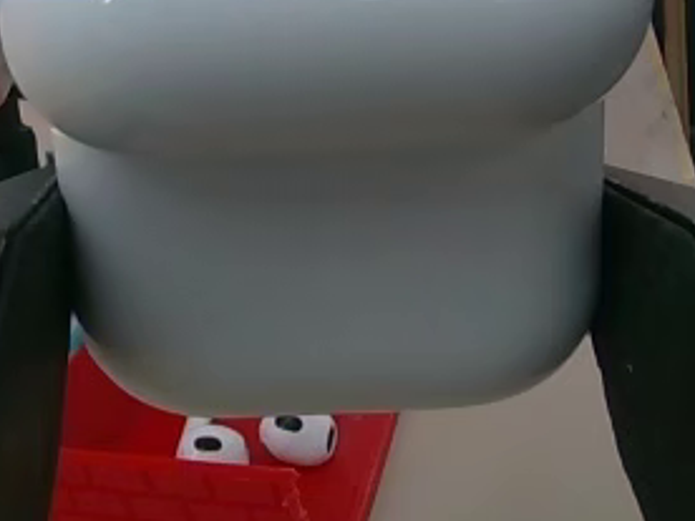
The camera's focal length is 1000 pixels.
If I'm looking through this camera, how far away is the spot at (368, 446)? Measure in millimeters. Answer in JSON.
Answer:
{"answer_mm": 246}
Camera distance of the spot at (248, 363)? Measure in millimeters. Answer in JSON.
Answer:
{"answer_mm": 94}
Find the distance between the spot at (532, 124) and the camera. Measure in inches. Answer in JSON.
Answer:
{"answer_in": 3.2}
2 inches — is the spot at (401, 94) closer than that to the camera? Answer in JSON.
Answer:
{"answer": false}
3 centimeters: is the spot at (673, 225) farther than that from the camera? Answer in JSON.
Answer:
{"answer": true}
